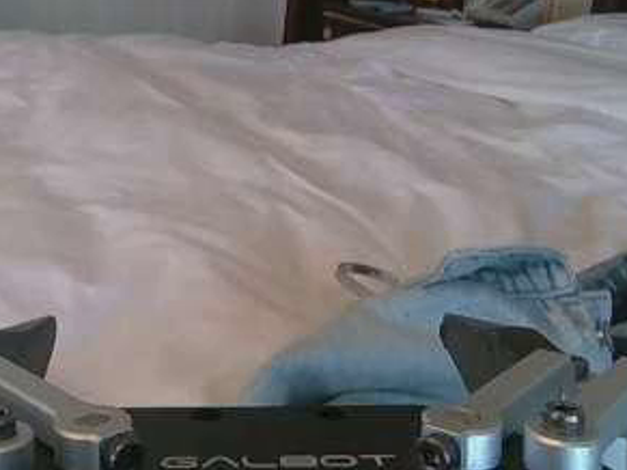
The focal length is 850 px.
Of the surface at (518, 134) and the jacket at (462, 289), which is a longer way from the camera?
=> the surface at (518, 134)
Please tell me the depth of the surface at (315, 102) as seen from the camera. (Unit: mm) Spell it out.
=> one thousand two hundred twenty-nine millimetres
is the surface at (136, 343) more distant from the lens than the surface at (87, 16)
=> no
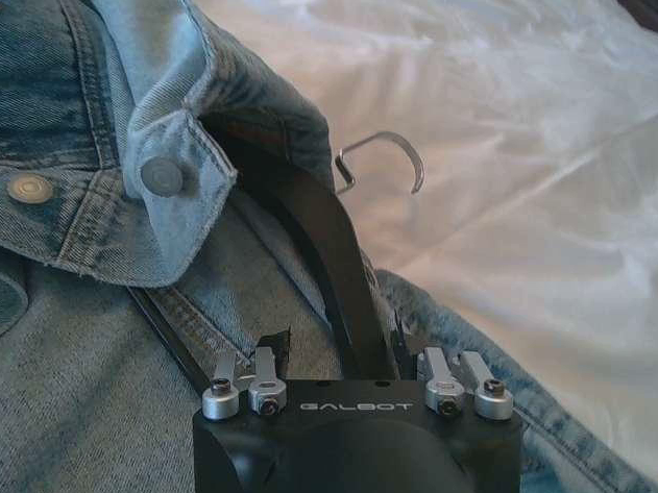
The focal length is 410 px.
Of the surface at (509, 281) and the surface at (68, 395), which is a longer way from the camera?
=> the surface at (509, 281)
Please tell me the depth of the surface at (173, 155) as seen from the camera. (Unit: mm) Spell it out.
=> one hundred sixty-one millimetres
is the surface at (443, 375) more distant from the lens than the surface at (82, 246)
=> no
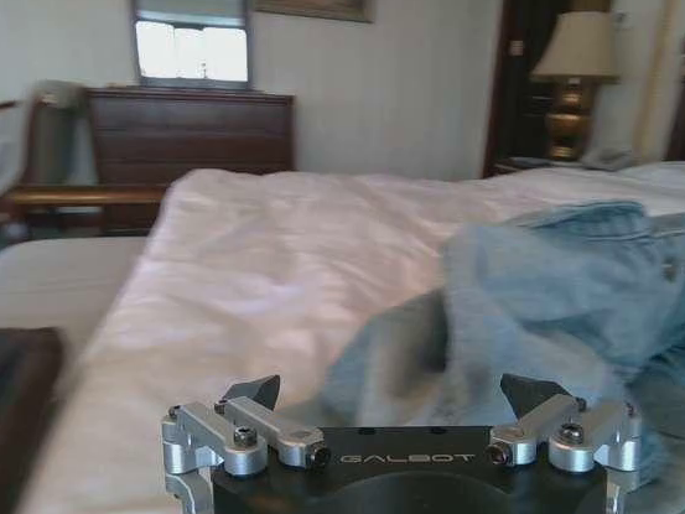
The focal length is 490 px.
Of the surface at (678, 52) and the denim at (562, 304), which is a longer way from the camera?
=> the surface at (678, 52)
Please tell me the depth of the surface at (227, 35) as seen from the camera. (Unit: mm) Spell it out.
=> three thousand one hundred ninety-six millimetres
is the surface at (56, 309) more distant from the lens than the surface at (489, 136)
=> no
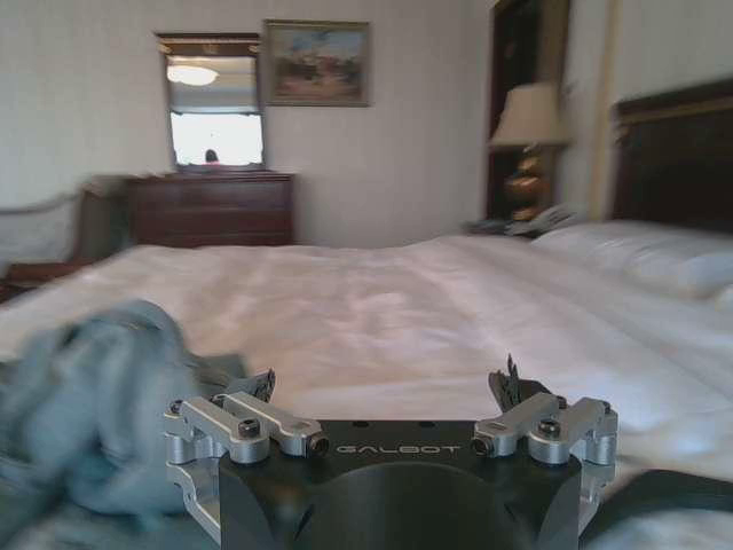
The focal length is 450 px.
Of the surface at (38, 140) and the jacket at (102, 402), which is a longer way from the camera?
=> the surface at (38, 140)
Please tell me the depth of the surface at (71, 251) as seen from the camera. (Unit: mm) Spell it out.
=> two thousand eight hundred twenty-eight millimetres
is the surface at (221, 328) more distant from the lens than the surface at (31, 115)
=> no
